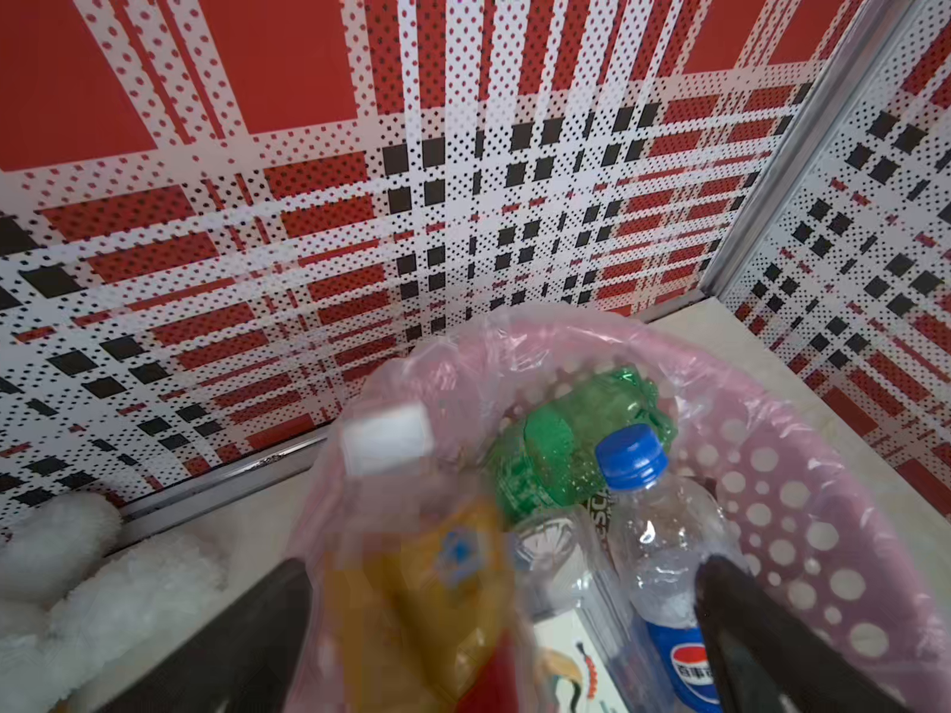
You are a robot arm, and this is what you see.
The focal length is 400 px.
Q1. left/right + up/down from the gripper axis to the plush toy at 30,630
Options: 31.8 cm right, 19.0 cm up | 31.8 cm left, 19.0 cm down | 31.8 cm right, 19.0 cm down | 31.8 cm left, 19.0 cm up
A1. 31.8 cm left, 19.0 cm down

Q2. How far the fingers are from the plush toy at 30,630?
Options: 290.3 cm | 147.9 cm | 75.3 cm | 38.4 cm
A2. 38.4 cm

